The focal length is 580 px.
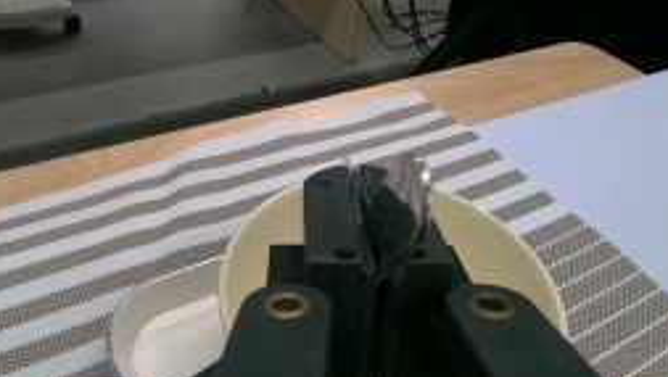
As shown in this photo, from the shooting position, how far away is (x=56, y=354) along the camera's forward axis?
23.8 centimetres

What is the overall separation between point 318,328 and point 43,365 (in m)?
0.212

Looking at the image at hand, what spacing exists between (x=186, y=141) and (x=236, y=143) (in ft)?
0.146

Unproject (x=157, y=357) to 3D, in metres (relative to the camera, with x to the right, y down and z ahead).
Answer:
(-0.077, 0.073, 0.243)

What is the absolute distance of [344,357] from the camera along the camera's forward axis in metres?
0.082

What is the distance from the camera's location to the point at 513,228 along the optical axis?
1.113 ft

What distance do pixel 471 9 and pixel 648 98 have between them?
3.552 feet

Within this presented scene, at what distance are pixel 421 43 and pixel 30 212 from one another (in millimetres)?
1666

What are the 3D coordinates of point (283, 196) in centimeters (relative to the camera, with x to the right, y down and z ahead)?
(-2.1, 0.3, 23.1)

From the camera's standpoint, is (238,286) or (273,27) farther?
(273,27)

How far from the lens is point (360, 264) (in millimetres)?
81

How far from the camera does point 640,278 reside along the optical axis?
322mm

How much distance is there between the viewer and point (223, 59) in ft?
5.414

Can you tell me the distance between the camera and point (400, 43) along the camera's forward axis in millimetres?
1852

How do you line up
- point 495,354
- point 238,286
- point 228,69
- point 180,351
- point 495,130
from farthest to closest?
point 228,69 > point 495,130 > point 180,351 > point 238,286 > point 495,354

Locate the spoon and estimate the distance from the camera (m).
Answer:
[400, 199], 0.092 m

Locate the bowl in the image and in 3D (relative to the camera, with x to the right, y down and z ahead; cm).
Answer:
(505, 262), at (6.7, 2.9, 23.2)

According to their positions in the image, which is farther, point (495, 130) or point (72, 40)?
point (72, 40)

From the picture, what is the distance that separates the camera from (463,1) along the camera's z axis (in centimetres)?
149.2
